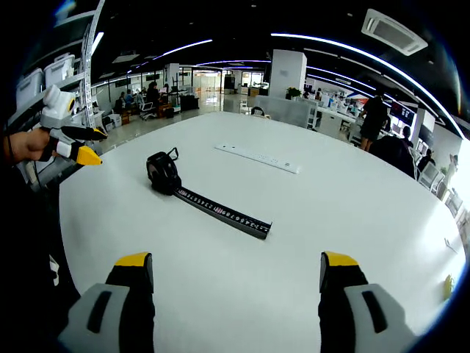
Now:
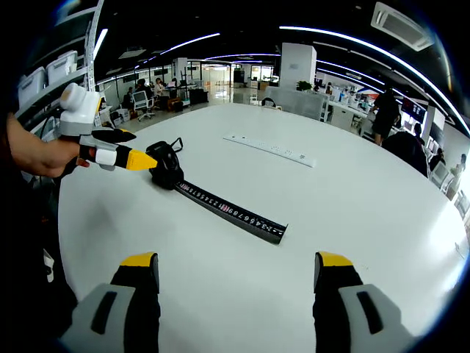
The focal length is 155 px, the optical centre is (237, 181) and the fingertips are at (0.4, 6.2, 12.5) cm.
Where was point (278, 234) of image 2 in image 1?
[264, 230]
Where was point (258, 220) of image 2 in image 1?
[247, 219]
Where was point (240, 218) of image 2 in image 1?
[232, 218]
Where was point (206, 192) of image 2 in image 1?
[202, 197]
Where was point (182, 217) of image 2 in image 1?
[180, 220]
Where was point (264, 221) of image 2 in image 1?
[252, 220]
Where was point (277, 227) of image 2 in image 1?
[264, 225]
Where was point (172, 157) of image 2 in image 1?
[171, 167]
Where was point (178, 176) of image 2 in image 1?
[176, 183]
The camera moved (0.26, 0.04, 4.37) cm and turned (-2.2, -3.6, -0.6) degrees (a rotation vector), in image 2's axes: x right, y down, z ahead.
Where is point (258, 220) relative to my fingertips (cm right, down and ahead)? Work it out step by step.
Match in image 1: (247, 219)
Lens distortion: small
With the camera's turn undone = (247, 219) rotated by (2.2, 3.6, 0.6) degrees = (256, 213)
Shift in y = 213 − 220 = -7 px, too small to triangulate
Depth ≈ 22.9 cm
Right of the camera ≈ 3.2 cm
Down from the camera ≈ 5.9 cm
Offset = (right, down, depth) − fingertips = (3.2, 5.9, 22.9) − (0.4, 6.2, 12.5) = (2.8, -0.3, 10.4) cm
Would closing now pinch that exact spot? no
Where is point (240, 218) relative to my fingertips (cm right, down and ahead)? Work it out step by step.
Match in image 1: (232, 218)
Lens distortion: small
With the camera's turn undone = (232, 218) rotated by (2.2, 3.6, 0.6) degrees = (241, 212)
Shift in y = 212 − 218 = -6 px, too small to triangulate
Depth ≈ 23.6 cm
Right of the camera = (x − centre x) × depth ÷ focal length = (240 − 237) × 23.6 ÷ 155 = 0.5 cm
Down from the camera = (y − centre y) × depth ÷ focal length = (218 − 181) × 23.6 ÷ 155 = 5.6 cm
Offset = (right, down, depth) − fingertips = (0.5, 5.6, 23.6) − (0.4, 6.2, 12.5) = (0.1, -0.6, 11.1) cm
Would closing now pinch that exact spot? no
